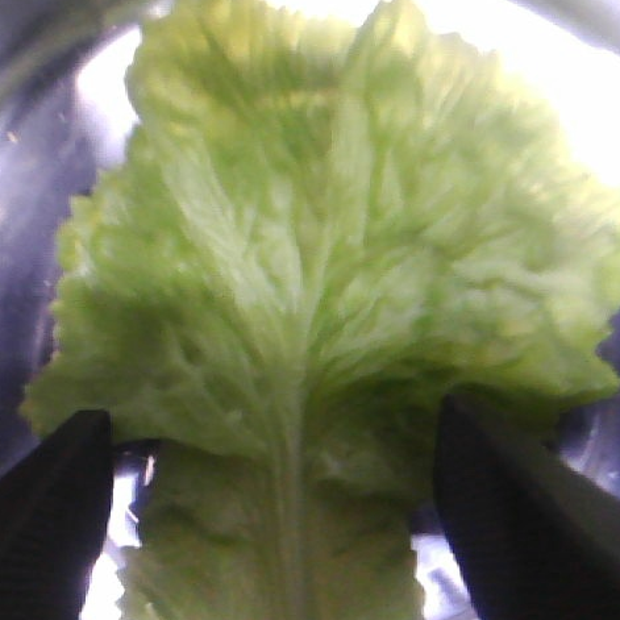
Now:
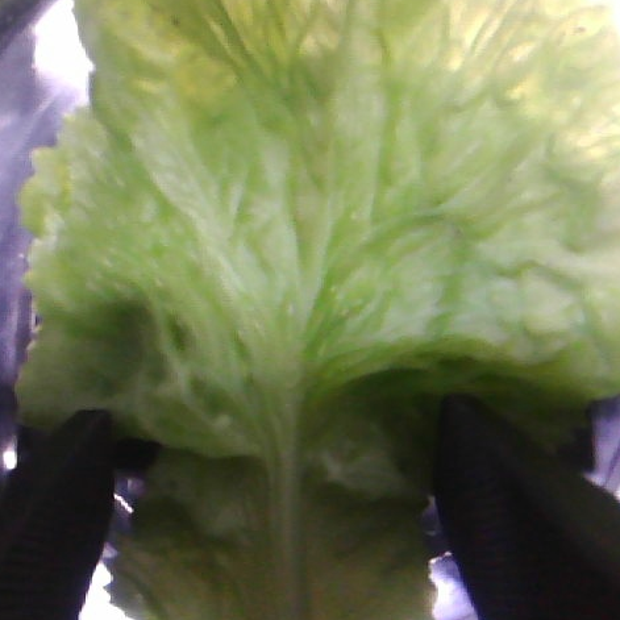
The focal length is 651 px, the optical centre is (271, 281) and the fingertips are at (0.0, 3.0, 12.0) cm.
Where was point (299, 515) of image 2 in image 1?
[303, 508]
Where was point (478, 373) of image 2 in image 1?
[458, 381]
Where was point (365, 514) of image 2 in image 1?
[359, 514]
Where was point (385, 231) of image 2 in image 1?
[375, 251]
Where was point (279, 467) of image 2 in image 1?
[285, 460]
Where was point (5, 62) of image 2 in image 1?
[39, 115]
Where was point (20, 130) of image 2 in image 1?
[48, 173]
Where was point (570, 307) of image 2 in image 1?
[533, 313]
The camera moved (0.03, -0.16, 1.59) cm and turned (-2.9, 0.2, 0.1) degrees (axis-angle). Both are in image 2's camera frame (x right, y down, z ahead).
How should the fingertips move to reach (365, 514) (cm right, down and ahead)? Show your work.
Same point in image 1: (359, 514)
Lens distortion: small
Corrected for the turn = (359, 514) rotated by (2.9, -0.2, -0.1) degrees = (356, 477)
Shift in y = 477 − 514 = -37 px
Pixels from centre = 477 − 281 = 196 px
Depth = (focal length × move down − pixels from centre × move ahead) / shift = (651 × (-0.16) − 196 × 1.59) / (-37) = (-104.16 − 311.64) / (-37) = -415.8 / (-37) = 11.2 cm
Right of the camera = (x − centre x) × depth / focal length = (365 − 271) × 11.2 / 651 = 1.6 cm
Down from the camera = (y − centre y) × depth / focal length = (514 − 281) × 11.2 / 651 = 4.0 cm
Offset = (right, down, depth) − fingertips = (1.6, 4.0, 11.2) − (0.0, 3.0, 12.0) = (1.6, 1.0, -0.8) cm
Between the fingers? yes
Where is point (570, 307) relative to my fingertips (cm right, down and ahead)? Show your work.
Same point in image 1: (533, 313)
Lens distortion: small
Corrected for the turn = (533, 313) rotated by (2.9, -0.2, -0.1) degrees = (530, 280)
Shift in x = 530 − 570 = -40 px
Pixels from centre = 530 − 271 = 259 px
Depth = (focal length × move right − pixels from centre × move ahead) / shift = (651 × 0.03 − 259 × 1.59) / (-40) = (19.53 − 411.81) / (-40) = -392.28 / (-40) = 9.8 cm
Right of the camera = (x − centre x) × depth / focal length = (570 − 271) × 9.8 / 651 = 4.5 cm
Down from the camera = (y − centre y) × depth / focal length = (307 − 281) × 9.8 / 651 = 0.4 cm
Offset = (right, down, depth) − fingertips = (4.5, 0.4, 9.8) − (0.0, 3.0, 12.0) = (4.5, -2.6, -2.2) cm
Between the fingers? no
